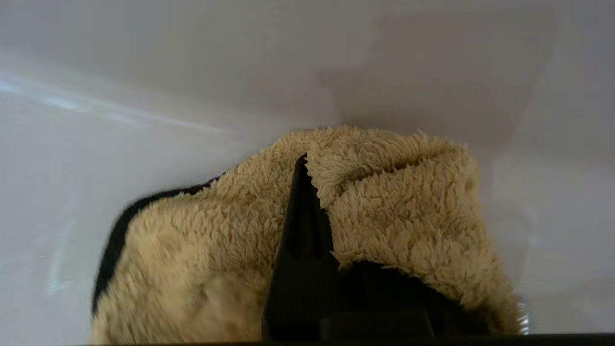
estimated depth of the point at (272, 188): 11.5 centimeters
